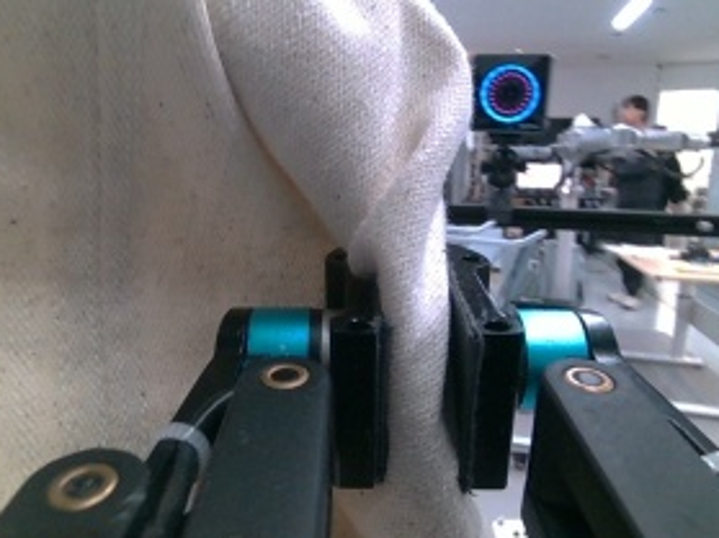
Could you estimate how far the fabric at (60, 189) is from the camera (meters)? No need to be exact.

0.13 metres

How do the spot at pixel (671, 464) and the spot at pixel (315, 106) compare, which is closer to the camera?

the spot at pixel (671, 464)

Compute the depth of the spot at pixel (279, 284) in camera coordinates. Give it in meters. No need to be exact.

0.14 metres

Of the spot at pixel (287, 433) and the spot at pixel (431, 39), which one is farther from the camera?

the spot at pixel (431, 39)

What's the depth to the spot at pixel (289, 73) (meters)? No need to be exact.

0.10 metres

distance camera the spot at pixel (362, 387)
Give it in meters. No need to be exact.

0.09 metres

